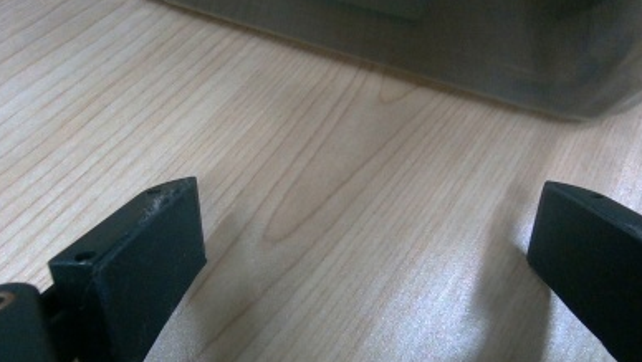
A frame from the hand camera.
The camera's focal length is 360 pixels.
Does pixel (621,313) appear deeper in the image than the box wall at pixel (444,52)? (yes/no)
no
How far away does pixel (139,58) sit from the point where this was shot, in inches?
5in
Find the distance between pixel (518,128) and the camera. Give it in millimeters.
115mm
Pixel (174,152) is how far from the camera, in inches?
4in
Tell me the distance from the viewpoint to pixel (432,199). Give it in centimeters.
10cm
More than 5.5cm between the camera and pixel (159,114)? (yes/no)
yes
